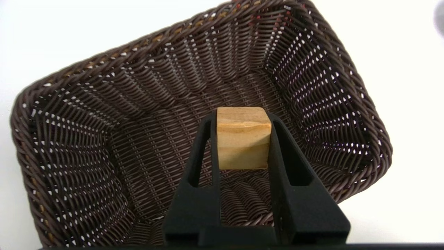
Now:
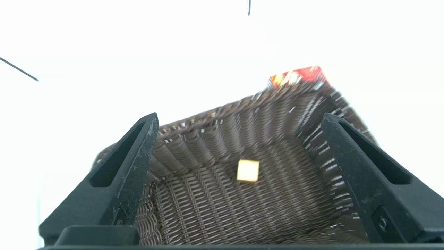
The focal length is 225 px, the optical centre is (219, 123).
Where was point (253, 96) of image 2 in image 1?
[207, 13]
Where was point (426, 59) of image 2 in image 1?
out of view
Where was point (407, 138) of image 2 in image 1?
[381, 64]
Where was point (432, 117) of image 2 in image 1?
[408, 39]
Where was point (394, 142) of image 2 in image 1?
[367, 69]
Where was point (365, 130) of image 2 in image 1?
[338, 48]
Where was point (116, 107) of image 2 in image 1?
[50, 44]
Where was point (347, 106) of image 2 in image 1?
[320, 21]
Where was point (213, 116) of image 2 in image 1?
[159, 40]
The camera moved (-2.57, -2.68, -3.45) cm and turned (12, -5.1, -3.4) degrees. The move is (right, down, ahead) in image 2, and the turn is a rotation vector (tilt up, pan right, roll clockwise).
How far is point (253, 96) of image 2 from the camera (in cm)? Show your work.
Match in image 1: (207, 13)
Lens distortion: small
With the camera's turn undone = (207, 13) rotated by (-12, 5.1, 3.4) degrees = (232, 67)
Disparity in y = 67 − 96 = -29 px
Pixels from centre = 67 − 123 = -56 px
Depth = (focal length × move down − pixels from centre × move ahead) ÷ disparity = (225 × (-2.68) − (-56) × (-3.45)) ÷ (-29) = (-603 − 193.2) ÷ (-29) = -796.2 ÷ (-29) = 27.5 cm
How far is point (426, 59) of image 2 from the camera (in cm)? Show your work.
Match in image 1: out of view, so can't triangulate
Depth ≈ 36.9 cm
